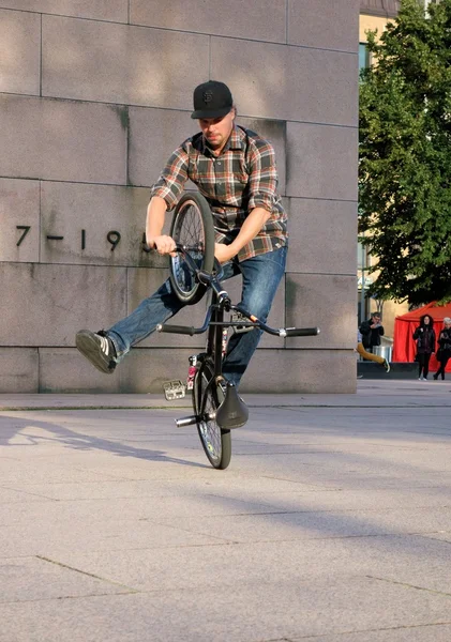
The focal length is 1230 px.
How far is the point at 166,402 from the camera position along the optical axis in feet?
45.4

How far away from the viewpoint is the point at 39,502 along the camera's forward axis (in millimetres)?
5492

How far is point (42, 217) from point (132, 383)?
2398 millimetres

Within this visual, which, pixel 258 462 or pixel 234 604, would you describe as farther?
pixel 258 462

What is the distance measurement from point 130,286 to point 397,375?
14.6 m

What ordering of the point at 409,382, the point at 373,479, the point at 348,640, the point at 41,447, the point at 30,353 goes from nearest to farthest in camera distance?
the point at 348,640, the point at 373,479, the point at 41,447, the point at 30,353, the point at 409,382

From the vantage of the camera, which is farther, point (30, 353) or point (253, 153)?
point (30, 353)

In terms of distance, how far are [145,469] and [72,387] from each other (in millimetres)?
8579

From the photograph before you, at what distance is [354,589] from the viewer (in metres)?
3.67

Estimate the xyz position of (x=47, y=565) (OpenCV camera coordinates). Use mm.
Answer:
(-576, 793, 3980)

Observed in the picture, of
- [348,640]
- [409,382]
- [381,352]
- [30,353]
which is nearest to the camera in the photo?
[348,640]

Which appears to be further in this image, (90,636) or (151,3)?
(151,3)

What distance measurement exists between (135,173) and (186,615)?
12.9 metres

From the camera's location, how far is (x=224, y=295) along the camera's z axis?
642 centimetres

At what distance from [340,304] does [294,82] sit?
3.12 metres

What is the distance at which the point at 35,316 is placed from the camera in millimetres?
15305

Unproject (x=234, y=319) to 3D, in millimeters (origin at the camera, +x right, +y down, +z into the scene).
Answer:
(47, -9, 6699)

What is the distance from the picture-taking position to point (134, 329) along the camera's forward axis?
6582mm

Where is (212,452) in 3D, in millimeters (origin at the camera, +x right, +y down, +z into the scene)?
(-72, 734, 6875)

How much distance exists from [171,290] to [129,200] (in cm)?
926

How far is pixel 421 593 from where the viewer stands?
3.62 metres

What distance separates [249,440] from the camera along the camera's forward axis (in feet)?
29.7

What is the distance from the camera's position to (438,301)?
131 feet
